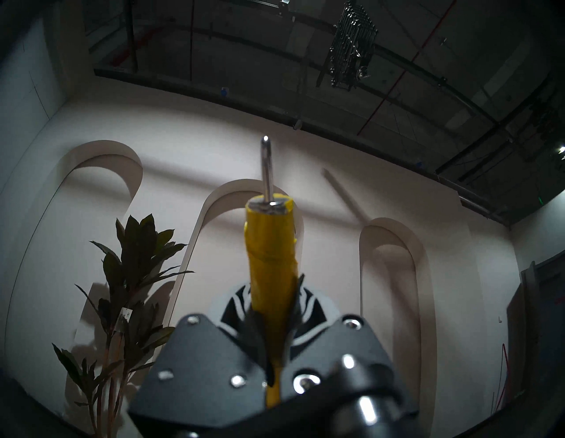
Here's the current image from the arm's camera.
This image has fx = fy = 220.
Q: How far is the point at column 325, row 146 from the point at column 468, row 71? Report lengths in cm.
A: 293.6 cm
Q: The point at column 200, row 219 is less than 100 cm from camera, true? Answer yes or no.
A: no
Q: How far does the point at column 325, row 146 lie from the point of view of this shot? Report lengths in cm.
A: 223.4 cm
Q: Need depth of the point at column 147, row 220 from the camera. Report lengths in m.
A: 1.065 m
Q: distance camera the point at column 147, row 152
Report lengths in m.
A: 1.637 m
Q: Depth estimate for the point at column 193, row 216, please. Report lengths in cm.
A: 150.6 cm
